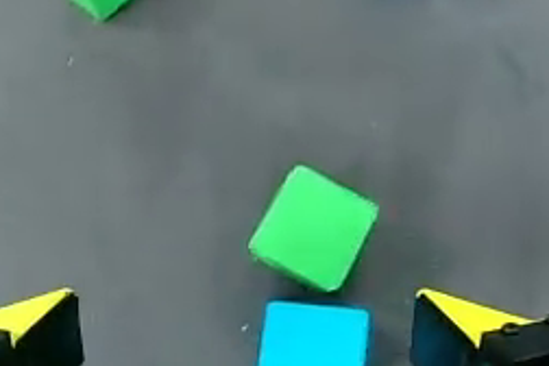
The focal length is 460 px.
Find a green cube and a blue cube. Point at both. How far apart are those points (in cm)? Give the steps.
Green cube: pixel (314, 229), depth ~ 13.6 cm
Blue cube: pixel (314, 349), depth ~ 12.2 cm
Offset across the image ~ 3.3 cm
Depth offset = 13.6 - 12.2 = 1.4 cm
Total distance = sqrt(offset across the image**2 + depth offset**2) = sqrt(3.3**2 + 1.4**2) = 3.6 cm
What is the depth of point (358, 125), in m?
0.181
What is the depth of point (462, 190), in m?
0.168
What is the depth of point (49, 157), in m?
0.183
